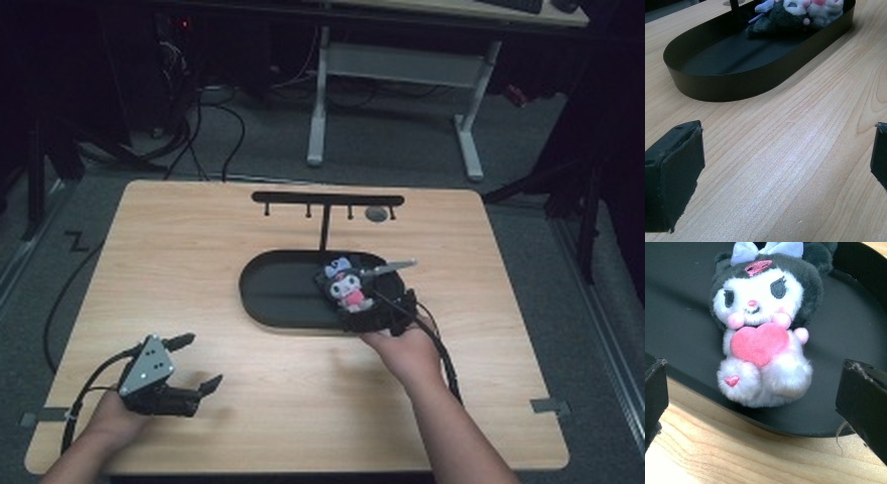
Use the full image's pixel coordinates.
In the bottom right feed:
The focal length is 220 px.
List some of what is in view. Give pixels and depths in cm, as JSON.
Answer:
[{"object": "small stuffed toy", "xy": [762, 328], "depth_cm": 11.9}]

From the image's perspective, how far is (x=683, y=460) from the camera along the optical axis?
139mm

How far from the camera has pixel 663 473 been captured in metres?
0.135

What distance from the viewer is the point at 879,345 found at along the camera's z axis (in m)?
0.180

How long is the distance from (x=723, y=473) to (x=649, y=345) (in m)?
0.110

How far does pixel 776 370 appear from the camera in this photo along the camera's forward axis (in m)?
0.111

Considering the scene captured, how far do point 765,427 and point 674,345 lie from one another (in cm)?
9.4

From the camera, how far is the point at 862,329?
0.184m

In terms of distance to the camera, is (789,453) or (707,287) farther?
(707,287)

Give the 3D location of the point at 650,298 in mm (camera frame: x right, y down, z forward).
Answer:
(-99, -56, 175)

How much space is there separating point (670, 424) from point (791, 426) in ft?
0.277

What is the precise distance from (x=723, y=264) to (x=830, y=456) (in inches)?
6.30

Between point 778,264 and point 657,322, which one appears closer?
point 778,264

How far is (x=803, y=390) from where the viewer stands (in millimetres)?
112

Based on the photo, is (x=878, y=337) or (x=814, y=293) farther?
(x=878, y=337)

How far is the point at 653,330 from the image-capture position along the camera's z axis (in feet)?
0.545

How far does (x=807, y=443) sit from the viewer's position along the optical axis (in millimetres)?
153

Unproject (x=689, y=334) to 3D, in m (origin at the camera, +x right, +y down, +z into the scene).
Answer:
(-0.061, -0.023, 0.168)
